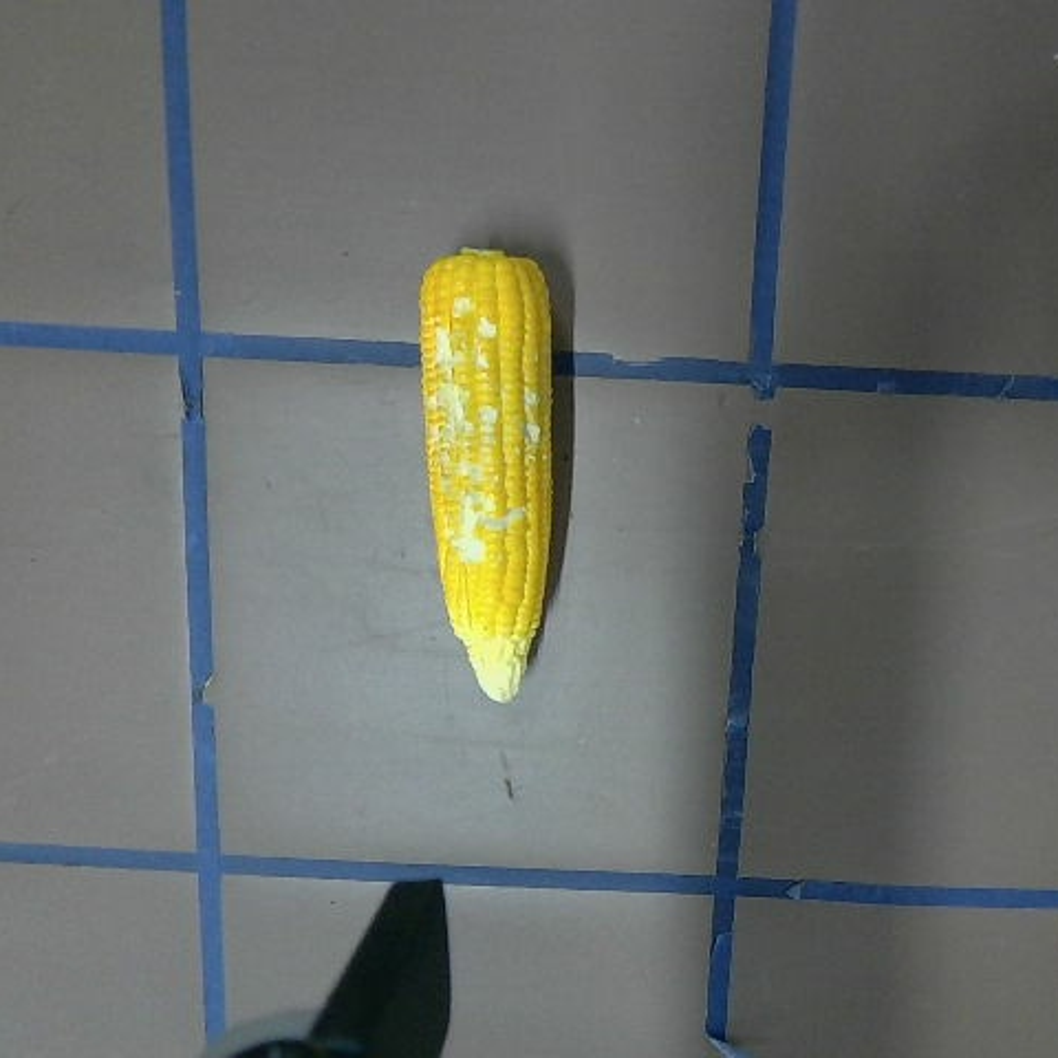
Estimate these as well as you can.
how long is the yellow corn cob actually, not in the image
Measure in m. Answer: 0.179 m
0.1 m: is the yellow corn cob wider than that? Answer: no
